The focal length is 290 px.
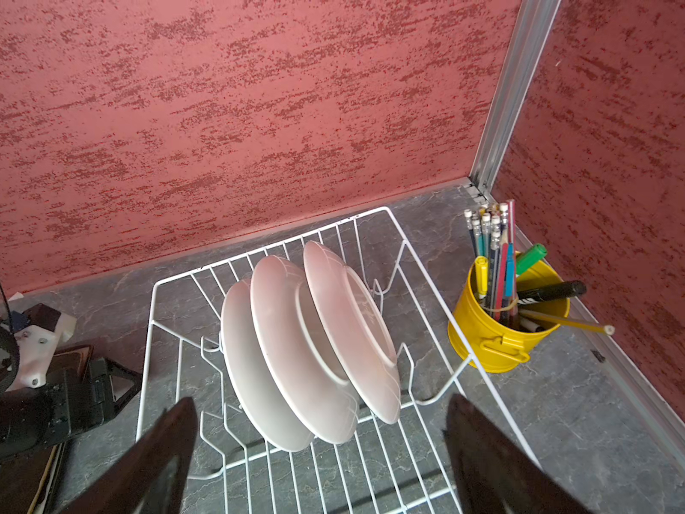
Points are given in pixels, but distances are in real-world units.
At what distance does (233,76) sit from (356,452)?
0.461m

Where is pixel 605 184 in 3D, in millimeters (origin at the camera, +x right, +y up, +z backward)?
(334, 88, -400)

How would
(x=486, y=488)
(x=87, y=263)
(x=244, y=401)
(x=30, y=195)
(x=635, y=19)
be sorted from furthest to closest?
(x=87, y=263)
(x=30, y=195)
(x=635, y=19)
(x=244, y=401)
(x=486, y=488)

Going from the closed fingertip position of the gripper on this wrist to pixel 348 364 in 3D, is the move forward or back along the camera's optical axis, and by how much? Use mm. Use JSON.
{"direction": "forward", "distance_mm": 141}

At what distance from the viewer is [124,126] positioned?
0.367m

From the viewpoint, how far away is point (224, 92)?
14.72 inches

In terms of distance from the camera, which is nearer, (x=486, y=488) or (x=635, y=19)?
(x=486, y=488)

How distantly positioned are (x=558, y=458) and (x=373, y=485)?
19.6 cm

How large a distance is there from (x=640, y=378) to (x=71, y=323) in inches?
28.83

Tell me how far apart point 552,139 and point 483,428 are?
0.510m

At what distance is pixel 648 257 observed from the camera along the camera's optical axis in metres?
0.374

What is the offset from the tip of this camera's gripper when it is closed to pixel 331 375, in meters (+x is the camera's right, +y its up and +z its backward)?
(-0.002, -0.055, -0.178)

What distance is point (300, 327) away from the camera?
0.270 metres

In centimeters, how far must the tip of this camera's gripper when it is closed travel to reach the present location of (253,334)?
19.7

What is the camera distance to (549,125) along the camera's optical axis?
1.492 ft

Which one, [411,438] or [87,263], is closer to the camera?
[411,438]

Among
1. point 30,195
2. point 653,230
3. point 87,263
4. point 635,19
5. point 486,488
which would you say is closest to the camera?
point 486,488

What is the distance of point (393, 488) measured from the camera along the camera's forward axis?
1.055ft

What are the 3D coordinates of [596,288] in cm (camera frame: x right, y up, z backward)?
(36.2, -4.2, -45.2)

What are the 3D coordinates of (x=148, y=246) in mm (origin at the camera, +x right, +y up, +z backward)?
(-383, 19, -535)

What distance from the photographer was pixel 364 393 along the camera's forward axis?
0.788 feet

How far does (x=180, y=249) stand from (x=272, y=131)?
0.299 metres

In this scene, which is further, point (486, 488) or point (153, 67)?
point (153, 67)

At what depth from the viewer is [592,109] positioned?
0.390 metres

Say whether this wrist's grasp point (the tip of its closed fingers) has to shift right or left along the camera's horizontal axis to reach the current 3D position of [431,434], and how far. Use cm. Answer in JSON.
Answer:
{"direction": "right", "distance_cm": 11.0}

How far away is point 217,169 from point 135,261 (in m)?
0.269

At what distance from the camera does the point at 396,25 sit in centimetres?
37.9
